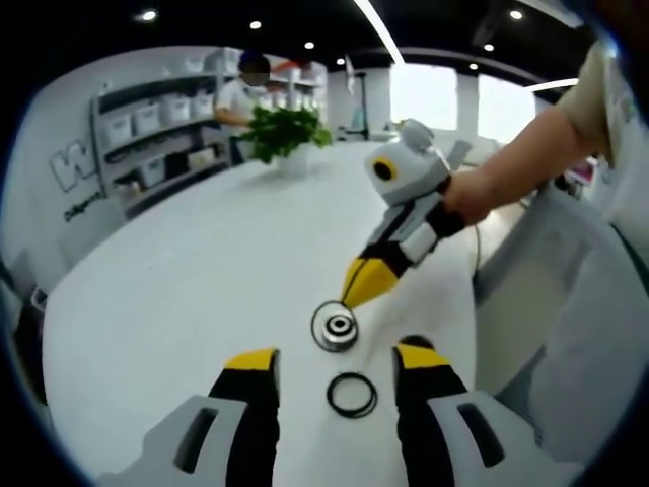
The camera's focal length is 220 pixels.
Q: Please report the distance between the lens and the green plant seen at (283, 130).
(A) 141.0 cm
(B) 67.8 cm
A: B
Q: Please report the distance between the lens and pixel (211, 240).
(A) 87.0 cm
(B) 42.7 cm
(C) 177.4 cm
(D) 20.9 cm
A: B
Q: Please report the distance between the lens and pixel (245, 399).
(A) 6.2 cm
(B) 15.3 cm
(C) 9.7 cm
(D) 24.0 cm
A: A
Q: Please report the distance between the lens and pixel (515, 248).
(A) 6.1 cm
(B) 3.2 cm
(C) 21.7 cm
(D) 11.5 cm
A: C
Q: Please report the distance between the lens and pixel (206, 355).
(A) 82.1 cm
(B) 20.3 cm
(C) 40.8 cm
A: B
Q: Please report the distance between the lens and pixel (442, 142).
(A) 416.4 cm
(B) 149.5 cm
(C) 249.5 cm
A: A
